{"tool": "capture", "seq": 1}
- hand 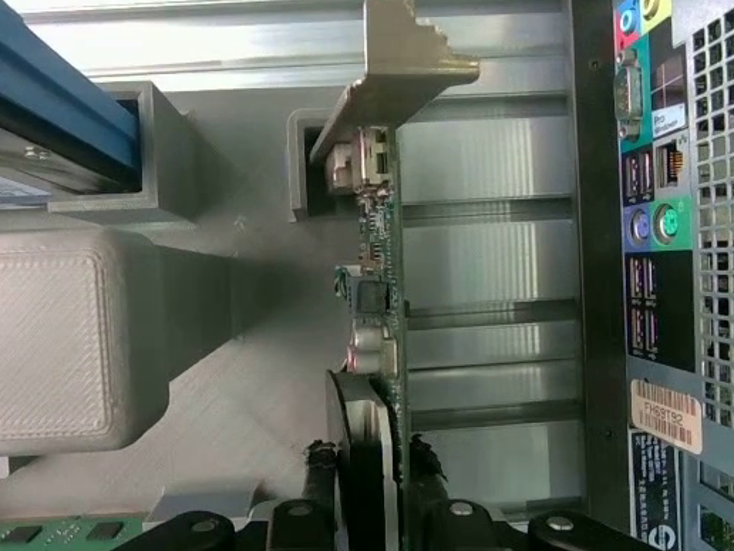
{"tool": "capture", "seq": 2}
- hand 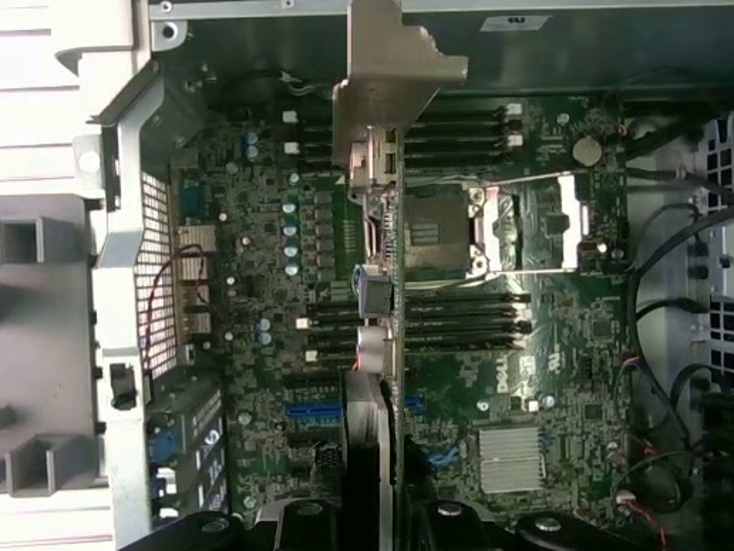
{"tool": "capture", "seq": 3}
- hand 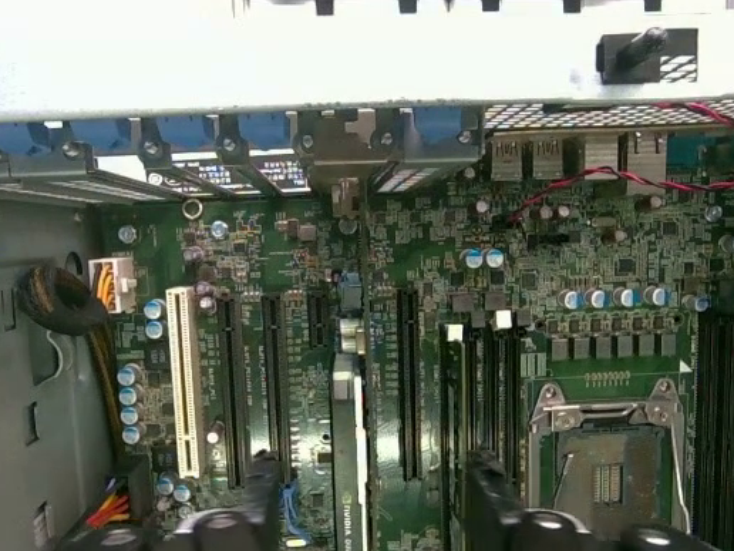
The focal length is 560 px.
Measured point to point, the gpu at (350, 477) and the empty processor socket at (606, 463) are 14.6 centimetres apart.
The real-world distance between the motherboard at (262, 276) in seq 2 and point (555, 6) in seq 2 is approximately 23.3 centimetres.
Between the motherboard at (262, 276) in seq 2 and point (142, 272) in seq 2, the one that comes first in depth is point (142, 272) in seq 2.
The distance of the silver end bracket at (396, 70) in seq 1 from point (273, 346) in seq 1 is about 13.8 centimetres.
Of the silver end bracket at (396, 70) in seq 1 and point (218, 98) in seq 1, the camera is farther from point (218, 98) in seq 1.
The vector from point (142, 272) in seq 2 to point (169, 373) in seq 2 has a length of 7.2 centimetres.
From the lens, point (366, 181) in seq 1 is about 13.6 centimetres away.
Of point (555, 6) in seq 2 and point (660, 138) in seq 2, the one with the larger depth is point (660, 138) in seq 2.
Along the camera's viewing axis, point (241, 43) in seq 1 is 21.1 centimetres out.
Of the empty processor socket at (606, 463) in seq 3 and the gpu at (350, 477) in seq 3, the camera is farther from the empty processor socket.
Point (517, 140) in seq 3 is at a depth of 23.7 centimetres.
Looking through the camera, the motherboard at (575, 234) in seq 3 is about 26.0 centimetres away.
